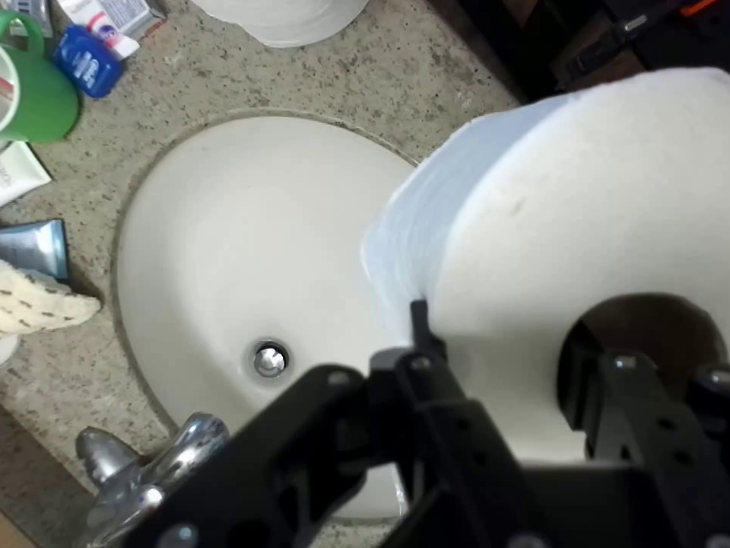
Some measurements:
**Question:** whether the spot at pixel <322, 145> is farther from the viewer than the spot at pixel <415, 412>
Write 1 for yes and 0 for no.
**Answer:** 1

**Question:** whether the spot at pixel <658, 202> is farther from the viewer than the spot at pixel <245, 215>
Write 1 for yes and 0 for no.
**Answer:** 0

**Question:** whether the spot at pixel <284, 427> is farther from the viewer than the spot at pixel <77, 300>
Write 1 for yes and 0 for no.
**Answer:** 0

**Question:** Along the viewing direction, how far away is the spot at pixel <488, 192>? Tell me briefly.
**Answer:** Roughly 13.5 cm.

